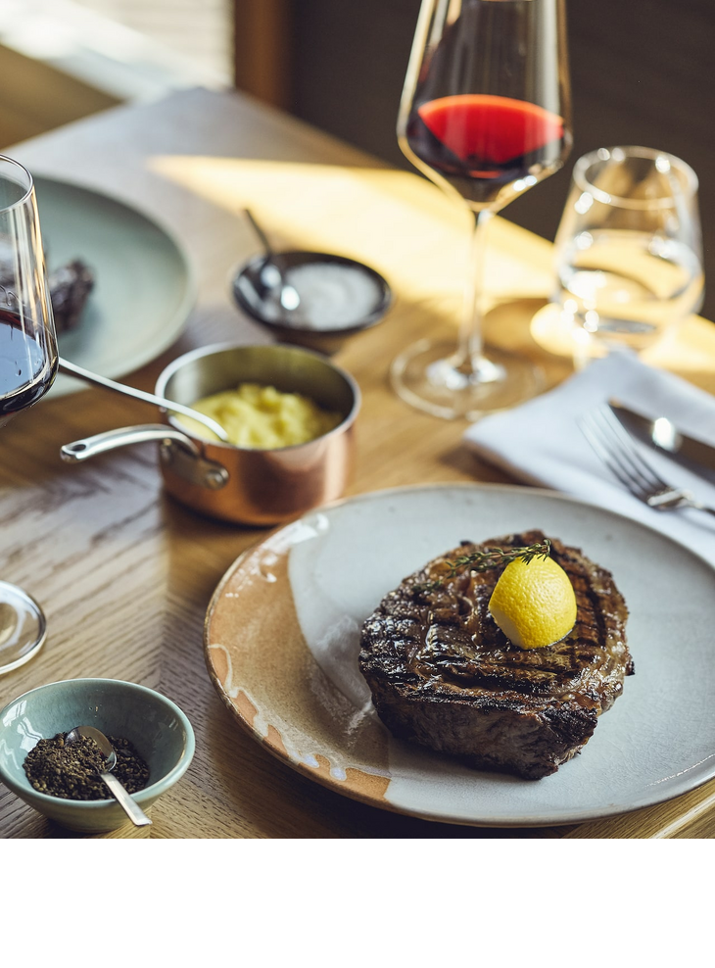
Operator: How wide is the copper saucepan from the gripper's point of view?
(a) 89 mm (b) 48 mm
Robot: a
Operator: I want to know how far the mashed potato is from the camera.
(a) 863 mm (b) 1375 mm (c) 541 mm (d) 340 mm
Robot: a
Operator: What width must the gripper clear to close on the grilled steak at (489, 673)?
(a) 117 mm (b) 256 mm
Robot: a
